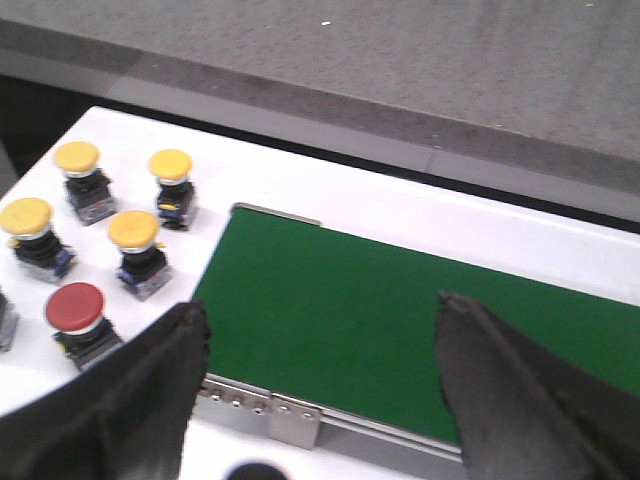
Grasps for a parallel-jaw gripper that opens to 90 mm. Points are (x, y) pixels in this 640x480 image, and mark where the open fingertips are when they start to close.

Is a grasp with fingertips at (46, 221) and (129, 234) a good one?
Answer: No

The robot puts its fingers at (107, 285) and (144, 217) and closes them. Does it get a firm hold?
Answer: Yes

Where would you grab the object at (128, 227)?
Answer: [[100, 260], [175, 242]]

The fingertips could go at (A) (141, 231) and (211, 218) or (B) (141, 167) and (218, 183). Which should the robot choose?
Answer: B

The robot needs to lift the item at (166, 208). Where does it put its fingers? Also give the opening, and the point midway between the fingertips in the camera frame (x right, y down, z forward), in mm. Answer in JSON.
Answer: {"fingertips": [[140, 190], [206, 182]], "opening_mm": 59, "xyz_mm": [-138, -29, 464]}

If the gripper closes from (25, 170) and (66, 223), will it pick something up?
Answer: No

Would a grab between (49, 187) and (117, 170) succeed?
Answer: Yes

